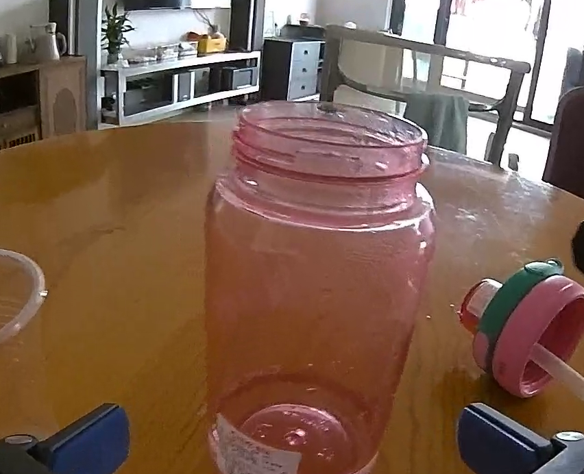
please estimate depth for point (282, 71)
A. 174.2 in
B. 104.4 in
A
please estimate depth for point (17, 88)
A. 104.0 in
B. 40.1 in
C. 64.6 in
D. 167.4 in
A
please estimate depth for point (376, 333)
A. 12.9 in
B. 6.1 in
B
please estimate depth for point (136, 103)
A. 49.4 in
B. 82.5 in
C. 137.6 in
C
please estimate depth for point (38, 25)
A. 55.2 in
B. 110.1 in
B
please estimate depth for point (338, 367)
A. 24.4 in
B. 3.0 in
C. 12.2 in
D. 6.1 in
D
